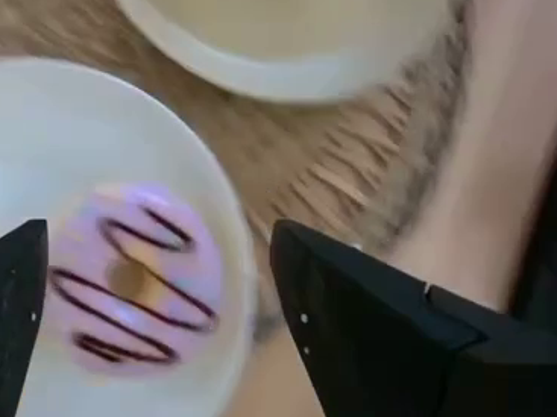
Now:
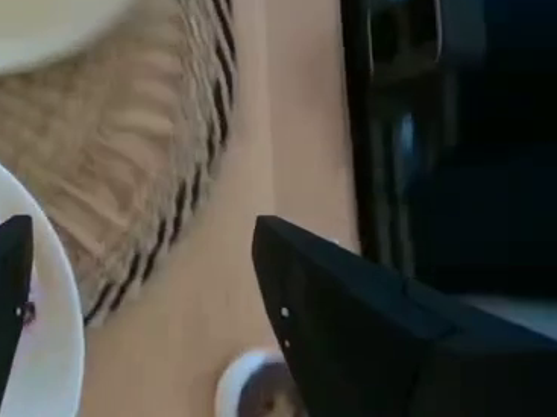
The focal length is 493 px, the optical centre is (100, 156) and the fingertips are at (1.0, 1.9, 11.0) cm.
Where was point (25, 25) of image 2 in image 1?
[277, 57]
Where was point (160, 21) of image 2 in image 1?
[389, 97]
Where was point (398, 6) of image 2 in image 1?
out of view
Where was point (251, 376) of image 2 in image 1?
out of view
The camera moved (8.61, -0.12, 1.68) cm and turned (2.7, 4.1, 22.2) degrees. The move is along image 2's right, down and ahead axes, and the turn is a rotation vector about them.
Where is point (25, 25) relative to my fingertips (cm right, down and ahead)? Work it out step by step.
In image 1: (277, 57)
Lens distortion: small
With the camera's turn undone = (277, 57) rotated by (-2.7, -4.1, -22.2) degrees = (193, 31)
Shift in x = 193 - 25 = 168 px
Pixels from centre = 193 - 100 = 93 px
Depth = (focal length × move right - pixels from centre × move ahead) / shift = (493 × 8.61 - 93 × 1.68) / 168 = (4244.73 - 156.24) / 168 = 4088.49 / 168 = 24.3 cm
Right of the camera = (x - centre x) × depth / focal length = (25 - 100) × 24.3 / 493 = -3.7 cm
Down from the camera = (y - centre y) × depth / focal length = (25 - 156) × 24.3 / 493 = -6.5 cm
From the fingertips = (right, down, depth) - fingertips = (-3.7, -6.5, 24.3) - (1.0, 1.9, 11.0) = (-4.7, -8.4, 13.3) cm
Between the fingers? no
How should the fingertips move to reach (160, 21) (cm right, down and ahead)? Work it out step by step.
In image 1: (389, 97)
Lens distortion: small
With the camera's turn undone = (389, 97) rotated by (-2.7, -4.1, -22.2) degrees = (305, 28)
Shift in x = 305 - 160 = 145 px
Pixels from centre = 305 - 100 = 205 px
Depth = (focal length × move right - pixels from centre × move ahead) / shift = (493 × 8.61 - 205 × 1.68) / 145 = (4244.73 - 344.4) / 145 = 3900.33 / 145 = 26.9 cm
Right of the camera = (x - centre x) × depth / focal length = (160 - 100) × 26.9 / 493 = 3.3 cm
Down from the camera = (y - centre y) × depth / focal length = (21 - 156) × 26.9 / 493 = -7.4 cm
From the fingertips = (right, down, depth) - fingertips = (3.3, -7.4, 26.9) - (1.0, 1.9, 11.0) = (2.3, -9.3, 15.9) cm
Between the fingers? no
